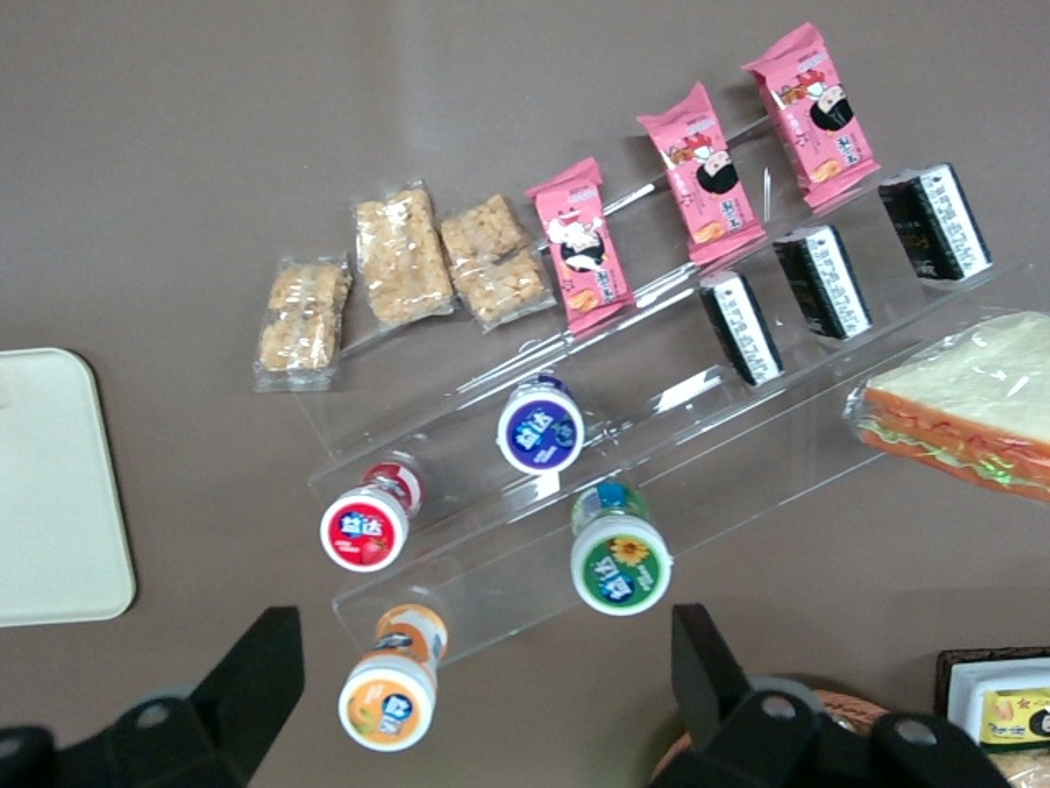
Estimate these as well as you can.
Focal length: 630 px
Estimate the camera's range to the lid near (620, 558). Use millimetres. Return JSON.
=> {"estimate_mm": 348}
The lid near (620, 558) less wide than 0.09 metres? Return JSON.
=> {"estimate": true}
